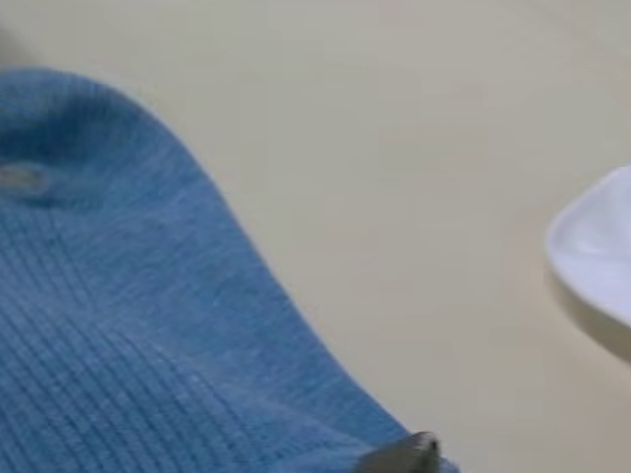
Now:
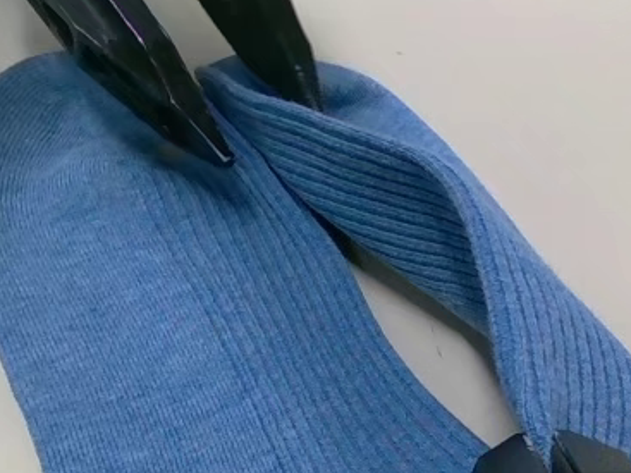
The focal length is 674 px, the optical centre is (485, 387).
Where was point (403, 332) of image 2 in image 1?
hidden
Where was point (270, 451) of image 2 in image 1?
out of view
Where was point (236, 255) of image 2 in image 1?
out of view
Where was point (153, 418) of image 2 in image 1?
out of view
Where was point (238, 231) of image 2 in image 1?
out of view
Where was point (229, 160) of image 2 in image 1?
out of view
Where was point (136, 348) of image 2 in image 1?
out of view
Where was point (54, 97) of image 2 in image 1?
out of view
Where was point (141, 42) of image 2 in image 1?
out of view
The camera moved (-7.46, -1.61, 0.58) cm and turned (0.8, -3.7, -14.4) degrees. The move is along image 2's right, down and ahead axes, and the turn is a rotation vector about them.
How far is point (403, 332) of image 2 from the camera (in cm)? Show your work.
Match in image 1: hidden, so can't triangulate
Depth ≈ 16.4 cm
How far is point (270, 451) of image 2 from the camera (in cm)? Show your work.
Match in image 1: out of view, so can't triangulate
Depth ≈ 13.6 cm
